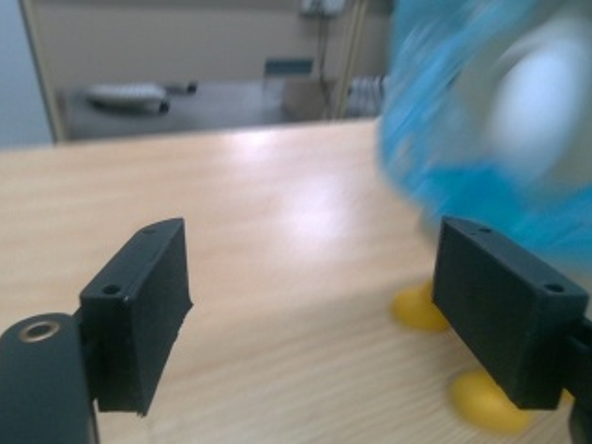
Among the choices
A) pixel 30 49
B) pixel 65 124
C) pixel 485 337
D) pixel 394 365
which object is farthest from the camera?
pixel 65 124

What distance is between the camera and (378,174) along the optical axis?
0.494 meters

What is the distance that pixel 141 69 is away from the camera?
1382mm

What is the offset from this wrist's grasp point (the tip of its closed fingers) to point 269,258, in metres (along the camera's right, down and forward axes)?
(-0.026, 0.023, 0.230)

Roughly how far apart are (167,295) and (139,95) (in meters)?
2.031

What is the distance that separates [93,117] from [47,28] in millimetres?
678

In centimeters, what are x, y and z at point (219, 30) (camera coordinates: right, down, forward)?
(-27.6, -68.3, 141.2)

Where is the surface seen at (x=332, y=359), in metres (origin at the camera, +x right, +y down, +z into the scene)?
(0.024, 0.092, 0.271)

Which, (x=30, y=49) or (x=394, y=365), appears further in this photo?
(x=30, y=49)

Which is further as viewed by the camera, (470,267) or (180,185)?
(180,185)

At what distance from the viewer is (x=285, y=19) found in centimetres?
148.5

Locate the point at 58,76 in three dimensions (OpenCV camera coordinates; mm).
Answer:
(-795, -486, 1286)

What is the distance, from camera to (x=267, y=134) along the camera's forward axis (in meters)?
0.550

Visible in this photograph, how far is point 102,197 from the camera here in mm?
382

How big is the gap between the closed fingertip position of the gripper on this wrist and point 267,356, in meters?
0.173

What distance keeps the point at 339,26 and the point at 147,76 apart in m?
0.767

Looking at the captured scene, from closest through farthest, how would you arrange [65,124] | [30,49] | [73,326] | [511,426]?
[73,326], [511,426], [30,49], [65,124]

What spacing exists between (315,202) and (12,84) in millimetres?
1283

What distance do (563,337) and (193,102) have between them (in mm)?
2248

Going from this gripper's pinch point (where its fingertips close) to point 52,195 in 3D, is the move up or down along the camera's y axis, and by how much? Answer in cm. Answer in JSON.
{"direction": "up", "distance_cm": 3.4}

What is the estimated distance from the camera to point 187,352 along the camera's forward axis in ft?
0.848

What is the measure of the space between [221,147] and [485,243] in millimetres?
446

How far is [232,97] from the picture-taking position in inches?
88.85

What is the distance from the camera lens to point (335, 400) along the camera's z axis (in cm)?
24.7

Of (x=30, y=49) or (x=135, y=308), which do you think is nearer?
(x=135, y=308)

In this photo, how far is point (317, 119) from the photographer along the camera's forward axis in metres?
1.929

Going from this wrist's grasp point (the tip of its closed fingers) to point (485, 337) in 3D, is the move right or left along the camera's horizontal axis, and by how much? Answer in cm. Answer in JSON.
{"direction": "right", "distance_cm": 3.7}
